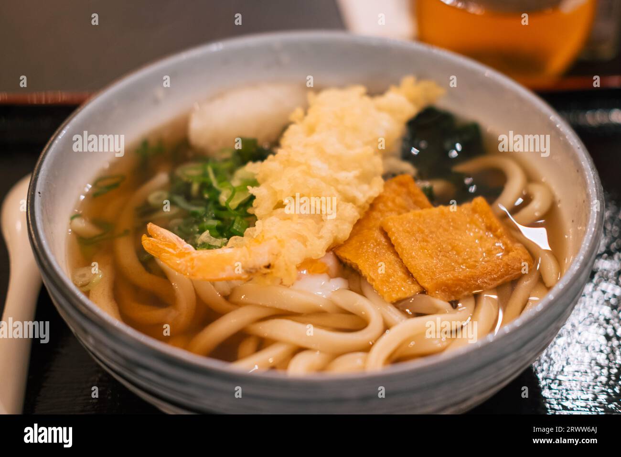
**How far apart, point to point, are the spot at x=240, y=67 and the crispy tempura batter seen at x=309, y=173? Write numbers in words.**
three inches

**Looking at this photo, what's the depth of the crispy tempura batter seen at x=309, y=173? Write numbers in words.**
twelve inches

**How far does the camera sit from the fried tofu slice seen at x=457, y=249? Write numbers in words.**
eleven inches

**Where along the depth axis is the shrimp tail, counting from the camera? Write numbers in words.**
ten inches

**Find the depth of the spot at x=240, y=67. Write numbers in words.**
fourteen inches

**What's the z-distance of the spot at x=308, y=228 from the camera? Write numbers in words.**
eleven inches

